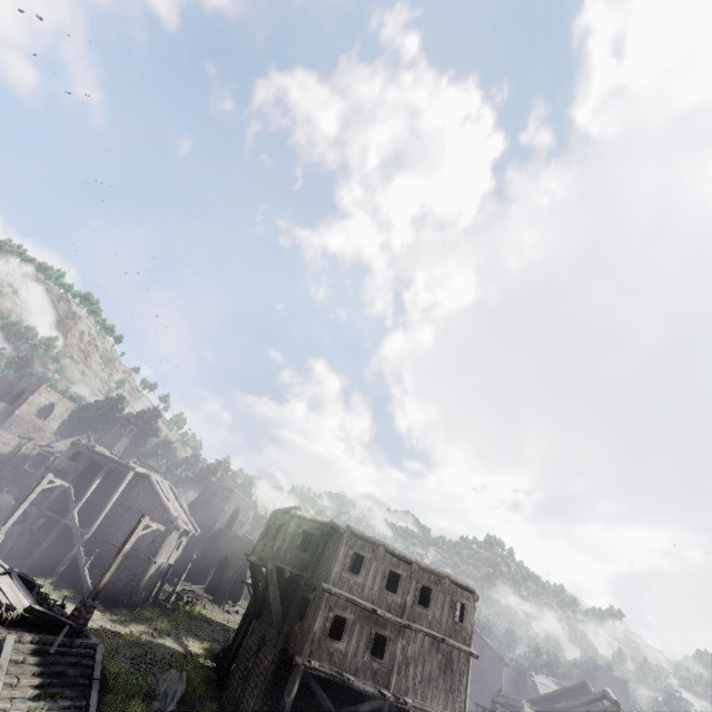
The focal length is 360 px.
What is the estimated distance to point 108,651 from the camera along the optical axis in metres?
19.8

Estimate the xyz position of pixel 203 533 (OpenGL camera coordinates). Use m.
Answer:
(-18.52, -21.48, -43.09)

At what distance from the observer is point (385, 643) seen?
56.6 feet

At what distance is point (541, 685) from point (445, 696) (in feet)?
126

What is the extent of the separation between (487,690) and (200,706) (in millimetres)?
41819

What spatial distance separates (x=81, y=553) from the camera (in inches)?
1090

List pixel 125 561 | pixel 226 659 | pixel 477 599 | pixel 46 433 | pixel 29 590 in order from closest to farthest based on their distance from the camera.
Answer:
pixel 29 590 → pixel 477 599 → pixel 226 659 → pixel 125 561 → pixel 46 433

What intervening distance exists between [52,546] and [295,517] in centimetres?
2494

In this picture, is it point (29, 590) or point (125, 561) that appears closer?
point (29, 590)

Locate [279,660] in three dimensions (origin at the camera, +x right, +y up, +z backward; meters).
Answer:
(-3.58, -14.29, -16.72)

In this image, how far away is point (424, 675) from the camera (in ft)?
57.2

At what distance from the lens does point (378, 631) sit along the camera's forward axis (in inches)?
679

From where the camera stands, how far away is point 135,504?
105 feet

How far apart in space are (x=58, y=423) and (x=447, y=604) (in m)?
63.0

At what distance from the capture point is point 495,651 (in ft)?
149

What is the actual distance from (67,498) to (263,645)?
24274mm

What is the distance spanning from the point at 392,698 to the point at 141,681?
11.3 meters

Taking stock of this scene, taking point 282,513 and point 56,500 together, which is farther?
point 56,500

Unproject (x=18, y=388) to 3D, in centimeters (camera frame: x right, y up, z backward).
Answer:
(-5169, -502, -5450)

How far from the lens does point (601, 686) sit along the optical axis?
183ft

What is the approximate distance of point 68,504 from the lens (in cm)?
3158

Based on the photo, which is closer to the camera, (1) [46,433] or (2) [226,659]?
(2) [226,659]

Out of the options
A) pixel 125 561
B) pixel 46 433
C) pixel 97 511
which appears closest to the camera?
pixel 125 561
